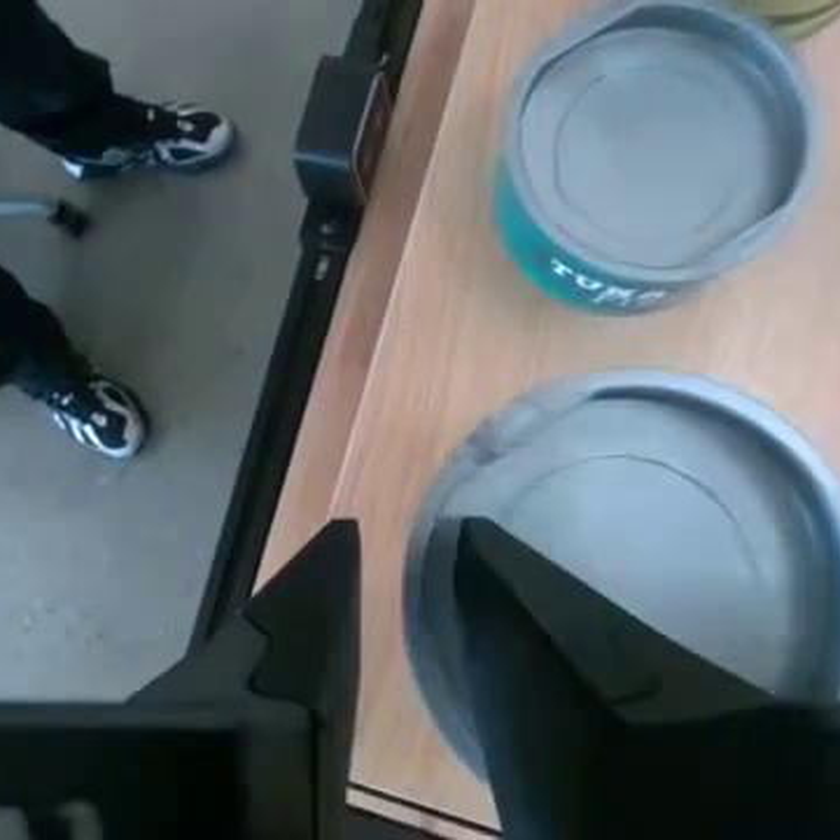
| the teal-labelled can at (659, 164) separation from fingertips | 10.9 cm |
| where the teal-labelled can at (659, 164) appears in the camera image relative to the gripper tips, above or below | above |
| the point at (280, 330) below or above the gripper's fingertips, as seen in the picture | above |
